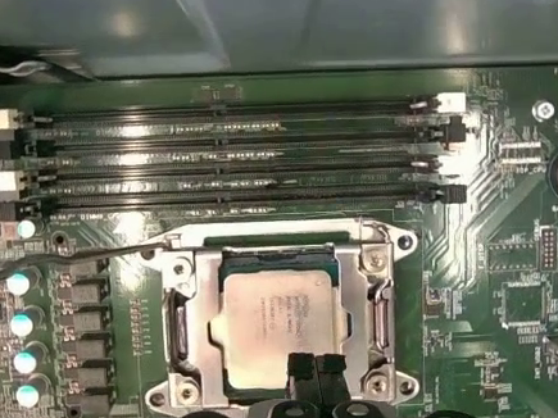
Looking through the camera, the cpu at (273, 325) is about 18 centimeters away.
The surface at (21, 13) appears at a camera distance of 11 centimeters.
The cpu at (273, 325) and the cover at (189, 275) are 3 centimeters apart.
